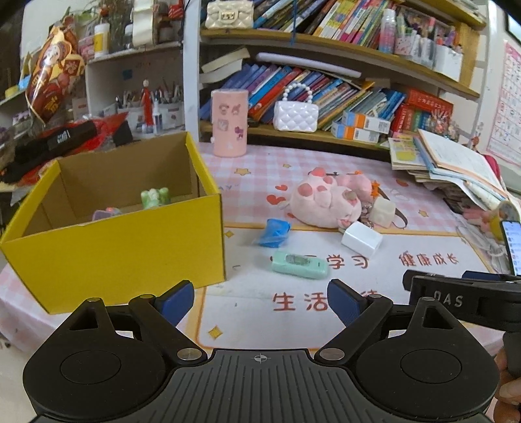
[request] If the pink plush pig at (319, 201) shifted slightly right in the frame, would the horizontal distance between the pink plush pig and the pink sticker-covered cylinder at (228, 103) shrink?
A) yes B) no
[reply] B
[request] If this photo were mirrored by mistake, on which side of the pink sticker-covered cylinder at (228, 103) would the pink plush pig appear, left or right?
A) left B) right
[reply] A
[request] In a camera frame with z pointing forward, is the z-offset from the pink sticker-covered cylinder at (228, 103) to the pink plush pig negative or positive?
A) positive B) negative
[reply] B
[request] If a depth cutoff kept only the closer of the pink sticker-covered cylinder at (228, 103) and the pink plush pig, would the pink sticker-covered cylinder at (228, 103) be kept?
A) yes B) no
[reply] B
